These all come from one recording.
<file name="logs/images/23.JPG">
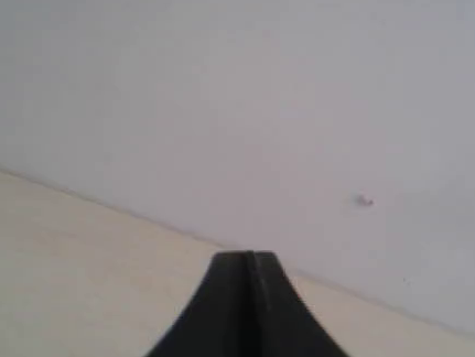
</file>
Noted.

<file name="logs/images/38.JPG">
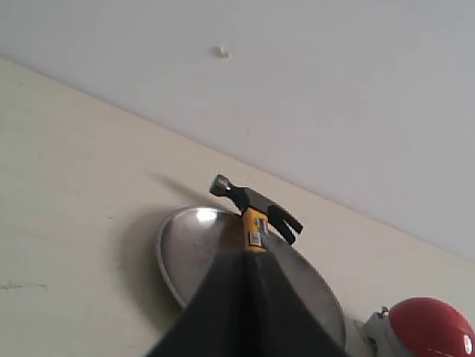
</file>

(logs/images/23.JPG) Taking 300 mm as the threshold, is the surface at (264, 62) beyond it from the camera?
yes
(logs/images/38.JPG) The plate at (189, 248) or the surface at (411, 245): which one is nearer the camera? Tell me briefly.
It's the plate at (189, 248).
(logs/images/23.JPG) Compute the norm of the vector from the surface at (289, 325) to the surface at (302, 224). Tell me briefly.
Around 611 mm, point to point.
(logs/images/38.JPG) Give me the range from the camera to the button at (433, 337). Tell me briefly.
Depth: 502 mm.
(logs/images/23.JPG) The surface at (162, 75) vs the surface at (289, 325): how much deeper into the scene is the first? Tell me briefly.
by 548 mm
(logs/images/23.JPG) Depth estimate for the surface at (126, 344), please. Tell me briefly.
Its depth is about 484 mm.
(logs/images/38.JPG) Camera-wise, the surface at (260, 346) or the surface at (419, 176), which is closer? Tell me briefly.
The surface at (260, 346) is the nearer one.
